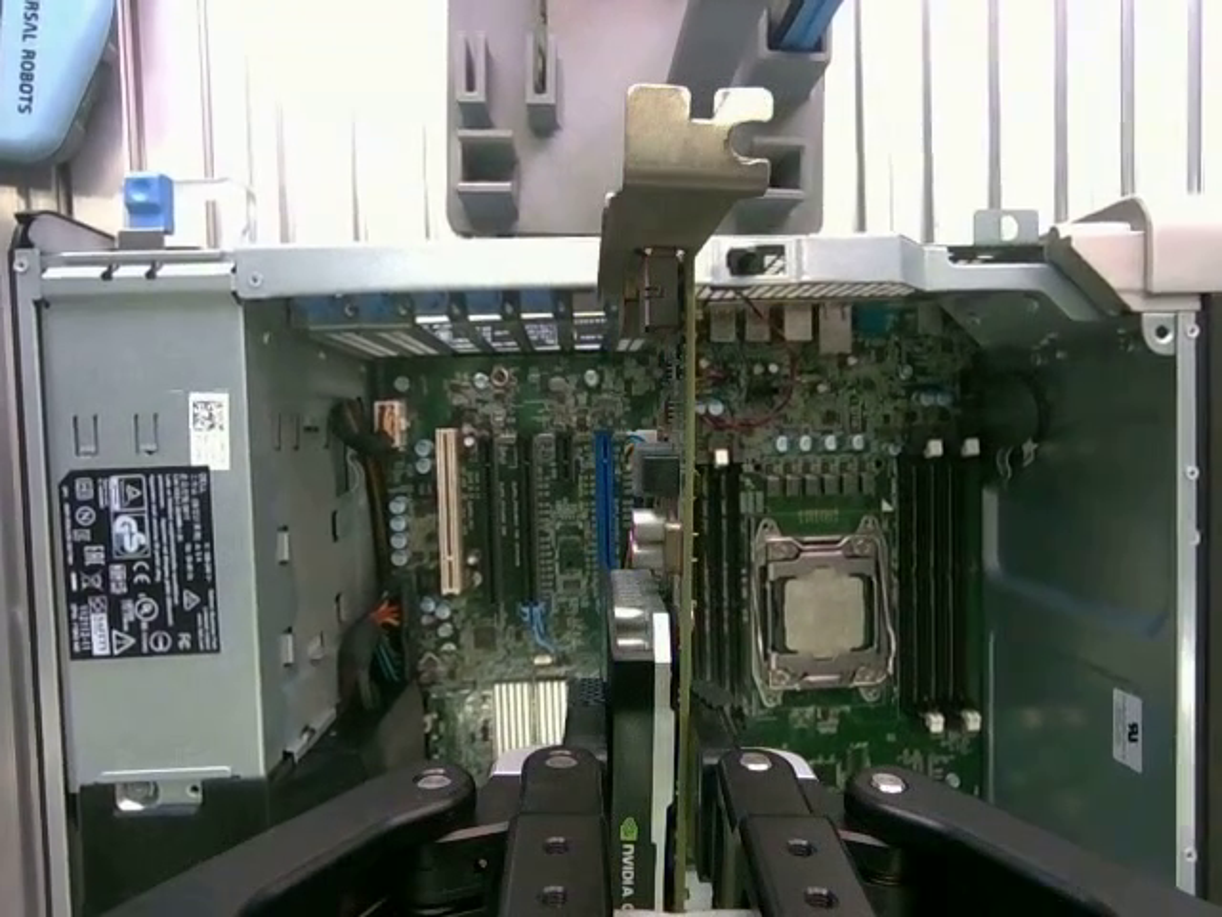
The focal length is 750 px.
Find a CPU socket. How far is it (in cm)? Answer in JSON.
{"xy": [821, 591], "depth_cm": 40.2}
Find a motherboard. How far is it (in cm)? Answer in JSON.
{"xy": [837, 640], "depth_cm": 40.4}
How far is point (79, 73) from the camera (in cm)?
38.5
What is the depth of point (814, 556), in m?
0.405
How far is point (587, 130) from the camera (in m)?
0.412
